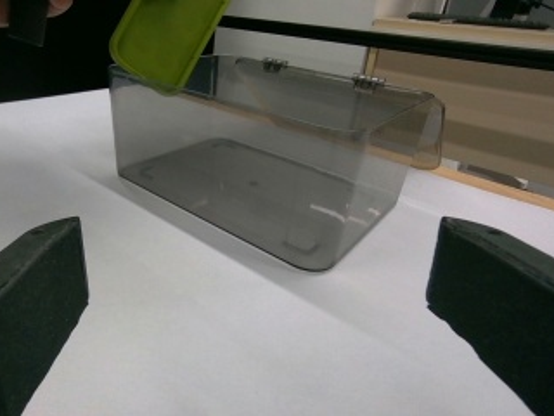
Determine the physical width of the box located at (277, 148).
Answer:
About 24.5 centimetres.
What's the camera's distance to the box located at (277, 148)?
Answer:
About 22.9 centimetres.
